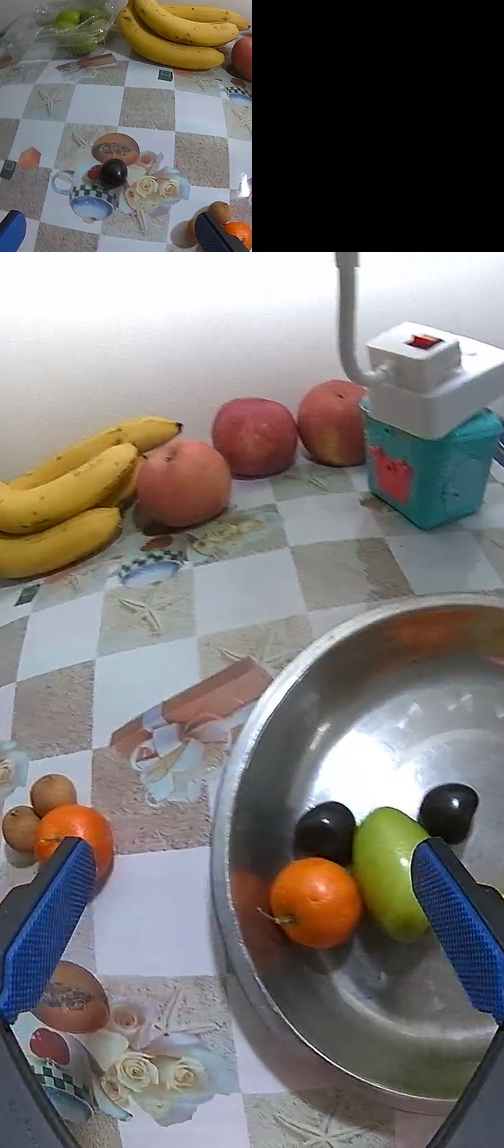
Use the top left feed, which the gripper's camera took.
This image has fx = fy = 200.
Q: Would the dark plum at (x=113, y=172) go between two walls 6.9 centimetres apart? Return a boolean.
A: true
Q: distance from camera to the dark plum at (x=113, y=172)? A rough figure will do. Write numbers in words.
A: nineteen centimetres
